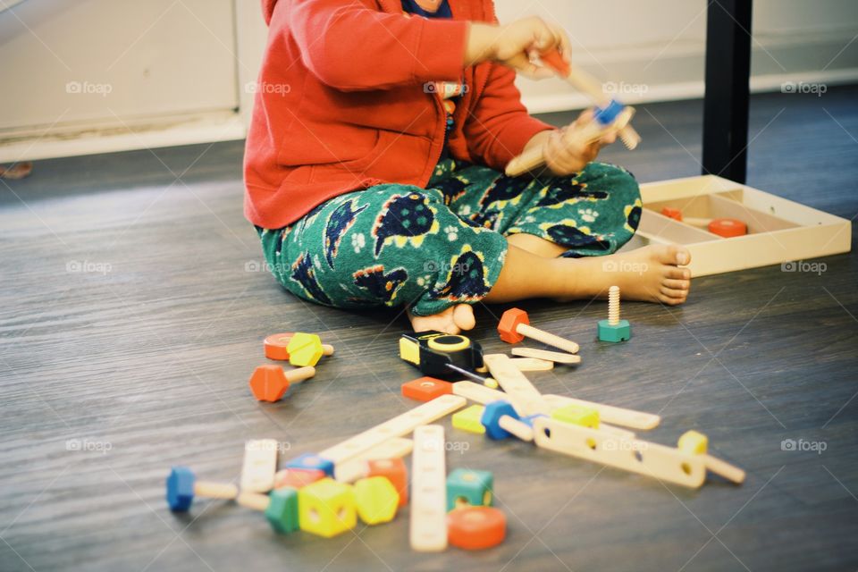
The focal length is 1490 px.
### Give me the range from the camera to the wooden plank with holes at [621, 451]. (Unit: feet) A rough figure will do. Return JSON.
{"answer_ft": 4}

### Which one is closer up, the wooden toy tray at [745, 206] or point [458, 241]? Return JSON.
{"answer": "point [458, 241]"}

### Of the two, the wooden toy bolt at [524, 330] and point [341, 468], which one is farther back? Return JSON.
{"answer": "wooden toy bolt at [524, 330]"}

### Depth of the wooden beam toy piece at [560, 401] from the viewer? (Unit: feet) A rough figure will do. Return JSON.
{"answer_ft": 4}

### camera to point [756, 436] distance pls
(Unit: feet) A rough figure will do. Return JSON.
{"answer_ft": 4}

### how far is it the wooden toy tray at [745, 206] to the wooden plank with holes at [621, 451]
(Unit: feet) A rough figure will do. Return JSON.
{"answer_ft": 2}

